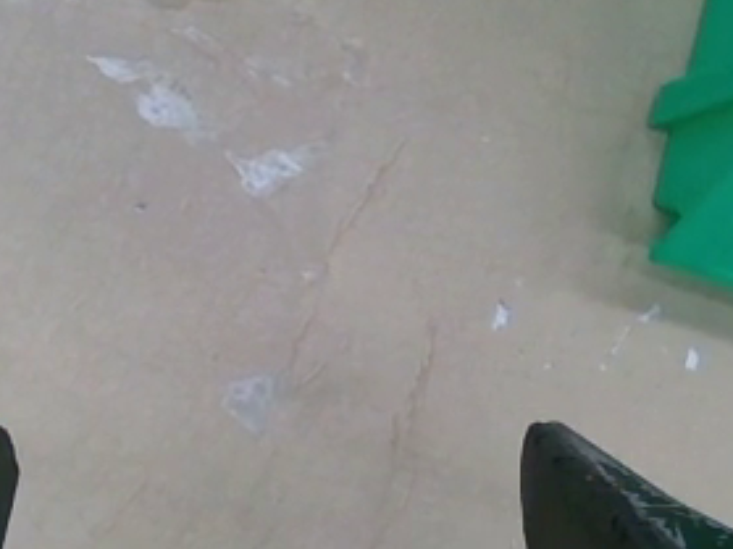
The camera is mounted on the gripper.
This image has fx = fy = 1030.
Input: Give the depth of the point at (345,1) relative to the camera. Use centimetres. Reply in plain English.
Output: Along the camera's viewing axis, the point at (345,1) is 32.3 cm out.
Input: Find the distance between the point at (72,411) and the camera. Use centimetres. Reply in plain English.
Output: Along the camera's viewing axis, the point at (72,411) is 29.0 cm out.
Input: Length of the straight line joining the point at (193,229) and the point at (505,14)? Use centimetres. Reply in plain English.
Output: As the crow flies, the point at (193,229) to the point at (505,14) is 12.6 cm.
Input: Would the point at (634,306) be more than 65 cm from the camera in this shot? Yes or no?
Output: No
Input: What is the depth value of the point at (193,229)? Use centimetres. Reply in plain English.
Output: Judging by eye, the point at (193,229) is 30.4 cm from the camera.
